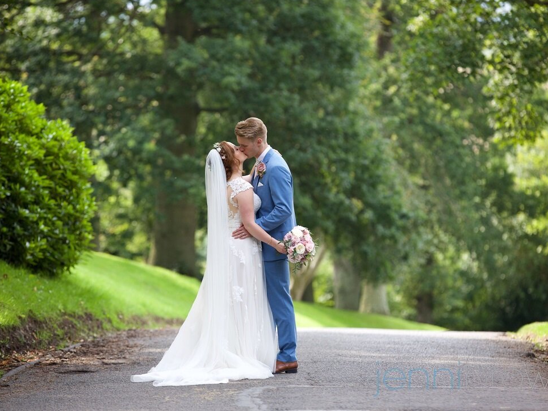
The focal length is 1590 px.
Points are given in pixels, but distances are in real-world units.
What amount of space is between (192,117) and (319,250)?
19.5m

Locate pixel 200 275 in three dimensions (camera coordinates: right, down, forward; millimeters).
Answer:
(-2555, 2408, 55204)

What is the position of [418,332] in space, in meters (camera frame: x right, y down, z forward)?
(2.56, 2.26, 28.28)

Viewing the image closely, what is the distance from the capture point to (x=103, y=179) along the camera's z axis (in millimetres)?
46535

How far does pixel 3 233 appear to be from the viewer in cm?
2336

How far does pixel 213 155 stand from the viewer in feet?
53.6

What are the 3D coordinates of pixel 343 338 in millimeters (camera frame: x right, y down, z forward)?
(1036, 1976, 23648)

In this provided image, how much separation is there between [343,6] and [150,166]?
8286 millimetres

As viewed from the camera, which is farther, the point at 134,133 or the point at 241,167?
the point at 134,133

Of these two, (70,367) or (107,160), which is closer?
(70,367)

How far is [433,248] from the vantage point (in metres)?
62.0

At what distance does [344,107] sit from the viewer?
49.1m

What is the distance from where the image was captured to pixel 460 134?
6348 cm

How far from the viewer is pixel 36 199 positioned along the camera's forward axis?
24.0m

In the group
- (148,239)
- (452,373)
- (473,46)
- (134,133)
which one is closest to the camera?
(452,373)

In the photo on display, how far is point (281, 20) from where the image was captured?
153ft

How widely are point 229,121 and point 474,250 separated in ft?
61.7

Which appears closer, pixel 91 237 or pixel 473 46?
pixel 91 237

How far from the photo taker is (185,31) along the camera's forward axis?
4937 cm

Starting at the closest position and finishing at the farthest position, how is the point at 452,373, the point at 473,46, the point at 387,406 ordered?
the point at 387,406 < the point at 452,373 < the point at 473,46

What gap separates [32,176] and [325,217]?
26.3 metres

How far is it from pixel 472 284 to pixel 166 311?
43.6m

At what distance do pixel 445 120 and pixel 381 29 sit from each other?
5.17 meters
